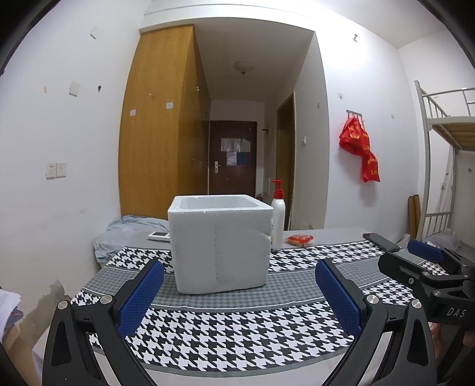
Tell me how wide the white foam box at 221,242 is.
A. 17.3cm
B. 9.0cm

A. 17.3cm

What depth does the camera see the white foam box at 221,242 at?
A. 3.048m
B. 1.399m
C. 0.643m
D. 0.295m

D. 0.295m

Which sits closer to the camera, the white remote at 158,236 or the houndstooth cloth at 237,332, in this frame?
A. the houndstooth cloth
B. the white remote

A. the houndstooth cloth

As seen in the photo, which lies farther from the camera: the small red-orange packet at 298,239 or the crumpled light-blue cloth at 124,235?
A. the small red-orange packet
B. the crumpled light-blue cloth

B. the crumpled light-blue cloth

